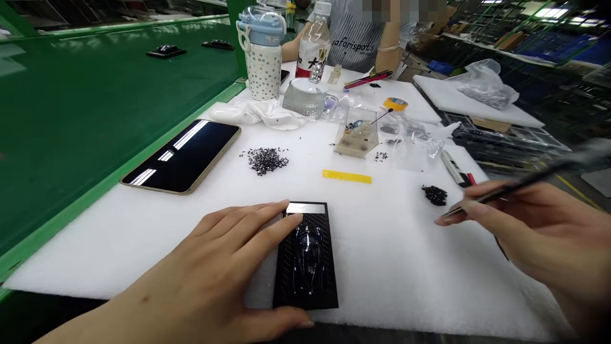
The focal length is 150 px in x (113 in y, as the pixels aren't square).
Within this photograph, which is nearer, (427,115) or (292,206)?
(292,206)

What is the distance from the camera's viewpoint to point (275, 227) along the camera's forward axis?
0.432 ft

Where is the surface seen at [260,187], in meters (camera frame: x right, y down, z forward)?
(-0.053, 0.029, 0.200)

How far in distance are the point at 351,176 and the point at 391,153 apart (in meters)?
0.126

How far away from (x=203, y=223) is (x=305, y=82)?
1.144ft

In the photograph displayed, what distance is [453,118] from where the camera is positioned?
0.546 meters

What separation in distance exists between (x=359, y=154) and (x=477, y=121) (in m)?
0.621

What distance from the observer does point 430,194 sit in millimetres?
239

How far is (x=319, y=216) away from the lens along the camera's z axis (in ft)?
0.572

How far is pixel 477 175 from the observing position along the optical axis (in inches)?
11.48

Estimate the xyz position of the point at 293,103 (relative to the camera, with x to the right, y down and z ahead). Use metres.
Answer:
(-0.015, -0.196, 0.323)

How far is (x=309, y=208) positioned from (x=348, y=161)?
0.137 m

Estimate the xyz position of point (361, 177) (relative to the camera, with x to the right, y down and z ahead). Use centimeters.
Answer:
(10.0, 1.3, 24.2)

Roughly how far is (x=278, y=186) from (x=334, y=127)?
0.217 metres

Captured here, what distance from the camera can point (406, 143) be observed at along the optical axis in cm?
29.5

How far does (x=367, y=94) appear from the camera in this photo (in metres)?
0.480

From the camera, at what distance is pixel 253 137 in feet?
0.860

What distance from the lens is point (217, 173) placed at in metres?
0.207

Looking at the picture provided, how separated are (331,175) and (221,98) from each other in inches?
15.04
